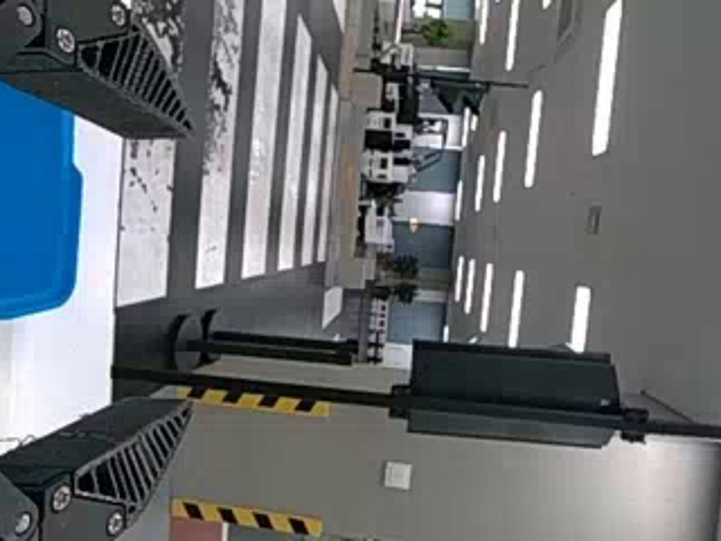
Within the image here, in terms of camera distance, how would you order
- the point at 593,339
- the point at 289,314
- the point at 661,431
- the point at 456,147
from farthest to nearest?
the point at 456,147
the point at 289,314
the point at 593,339
the point at 661,431

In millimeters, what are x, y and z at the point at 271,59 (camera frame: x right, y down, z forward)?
(-650, -1543, 3556)

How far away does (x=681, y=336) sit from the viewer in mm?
2724

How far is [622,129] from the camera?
149.67 inches

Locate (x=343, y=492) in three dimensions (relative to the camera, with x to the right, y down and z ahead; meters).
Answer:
(-0.085, 1.120, 2.455)

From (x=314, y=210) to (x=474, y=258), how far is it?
5.492 metres

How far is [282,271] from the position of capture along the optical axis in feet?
14.726

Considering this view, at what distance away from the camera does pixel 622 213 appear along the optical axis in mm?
3657

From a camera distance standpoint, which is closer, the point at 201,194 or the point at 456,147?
the point at 201,194

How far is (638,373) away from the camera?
317.5 centimetres

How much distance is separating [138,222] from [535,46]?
6.773 m

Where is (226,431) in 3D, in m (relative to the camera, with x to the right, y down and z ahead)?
(-0.687, 0.828, 2.508)

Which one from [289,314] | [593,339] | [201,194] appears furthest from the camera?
[289,314]

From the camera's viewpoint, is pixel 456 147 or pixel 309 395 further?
pixel 456 147

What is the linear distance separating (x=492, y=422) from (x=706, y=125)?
2226mm

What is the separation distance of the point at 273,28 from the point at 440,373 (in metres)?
2.945

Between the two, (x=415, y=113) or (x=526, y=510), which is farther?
(x=415, y=113)

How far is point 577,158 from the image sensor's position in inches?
189.29

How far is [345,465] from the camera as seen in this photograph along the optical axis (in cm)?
245.0

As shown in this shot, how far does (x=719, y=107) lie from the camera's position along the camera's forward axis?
2.576 meters

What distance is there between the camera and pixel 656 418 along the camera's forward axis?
263.4 centimetres

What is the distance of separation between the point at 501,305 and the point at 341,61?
4.196 metres

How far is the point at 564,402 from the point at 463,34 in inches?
512.68
